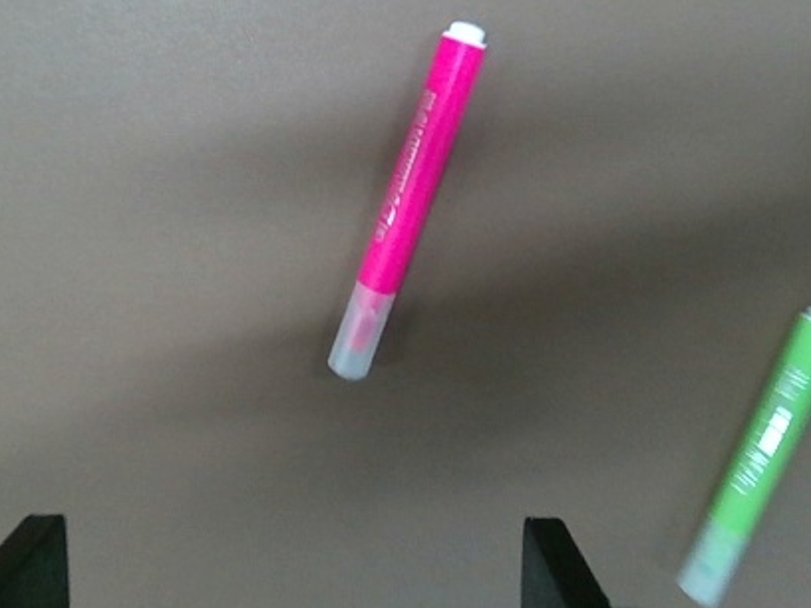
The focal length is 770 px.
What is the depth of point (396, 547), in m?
0.315
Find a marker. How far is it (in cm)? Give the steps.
Pixel: (462, 50)
Edge pixels: (344, 378), (470, 24)
Span in the image = sqrt((470 - 344)**2 + (378 - 24)**2) = 376 px
Physical span ~ 13.4 cm
Depth = focal length * physical span / span in the image = 770 * 13.4 / 376 = 27.4 cm
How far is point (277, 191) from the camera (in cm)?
27.5
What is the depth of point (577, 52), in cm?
26.3
